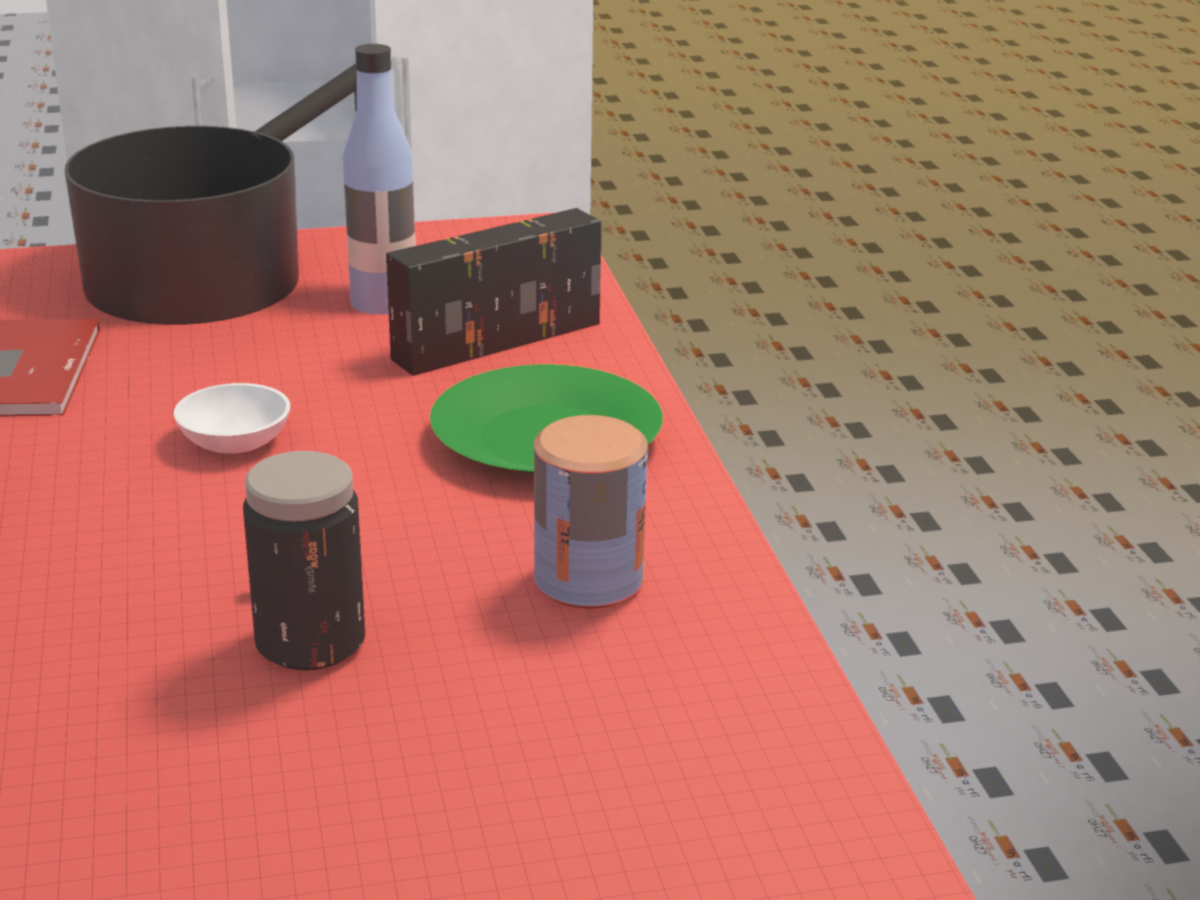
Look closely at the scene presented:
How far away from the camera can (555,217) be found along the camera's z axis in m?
1.57

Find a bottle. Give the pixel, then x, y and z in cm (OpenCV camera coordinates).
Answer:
(376, 182), at (-19.1, -22.8, 156.2)

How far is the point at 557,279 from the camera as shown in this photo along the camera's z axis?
5.119 feet

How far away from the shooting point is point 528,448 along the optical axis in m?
1.40

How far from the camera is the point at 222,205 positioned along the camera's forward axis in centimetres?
155.4

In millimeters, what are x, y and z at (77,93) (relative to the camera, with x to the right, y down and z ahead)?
(-822, -561, 2879)

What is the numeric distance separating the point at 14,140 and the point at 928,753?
3.09 meters

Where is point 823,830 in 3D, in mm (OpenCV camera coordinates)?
(125, 212, 1019)

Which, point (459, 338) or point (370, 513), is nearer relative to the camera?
point (370, 513)

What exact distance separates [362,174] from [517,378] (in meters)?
0.24

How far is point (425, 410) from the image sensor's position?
1460 mm

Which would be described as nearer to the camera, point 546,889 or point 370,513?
point 546,889

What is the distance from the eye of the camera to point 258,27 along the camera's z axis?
321.2 cm

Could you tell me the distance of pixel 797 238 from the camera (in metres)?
4.09

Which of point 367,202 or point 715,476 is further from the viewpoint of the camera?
point 367,202

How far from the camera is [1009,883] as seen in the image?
7.346 feet

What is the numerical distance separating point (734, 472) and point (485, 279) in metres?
1.66

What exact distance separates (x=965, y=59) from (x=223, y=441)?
4351mm

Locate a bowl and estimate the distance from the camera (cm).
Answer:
(232, 416), 143.0 cm
